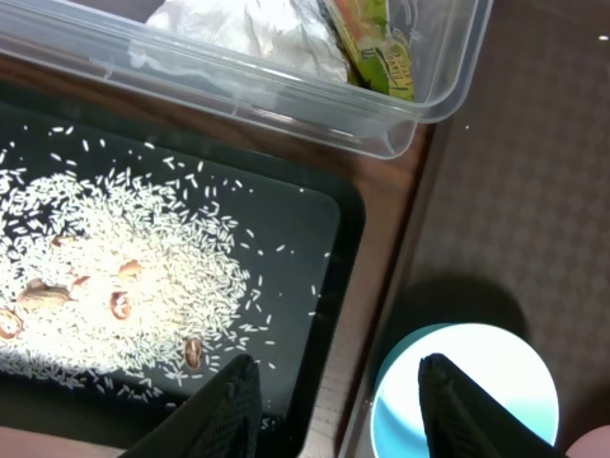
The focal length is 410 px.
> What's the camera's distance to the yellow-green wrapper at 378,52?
22.1 centimeters
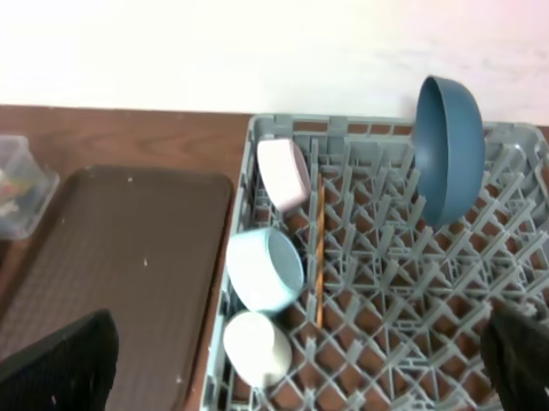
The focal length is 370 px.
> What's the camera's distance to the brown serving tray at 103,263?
59.3 centimeters
